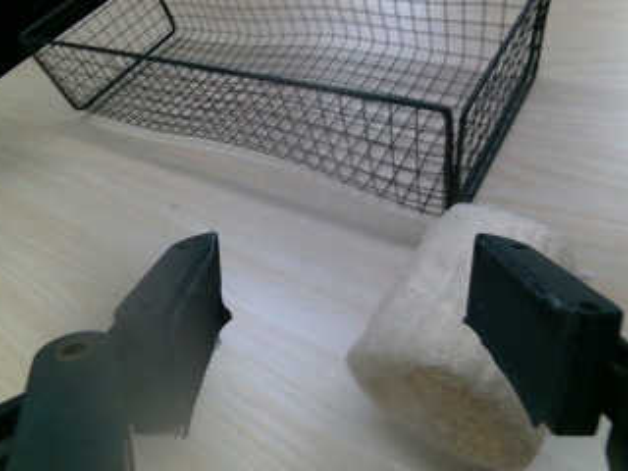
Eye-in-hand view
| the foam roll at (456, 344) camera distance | 0.13 m |
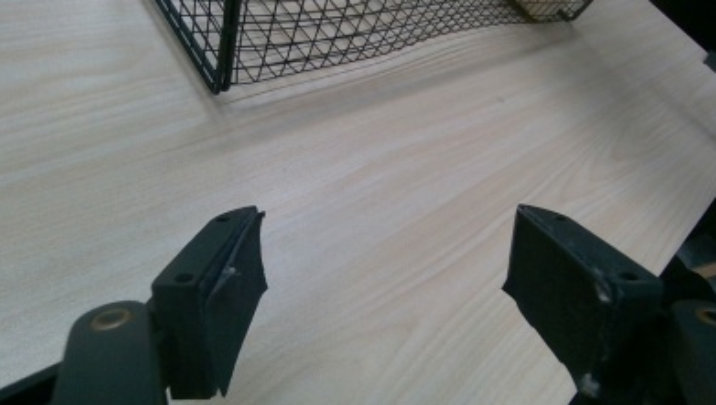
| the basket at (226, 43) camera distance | 0.17 m |
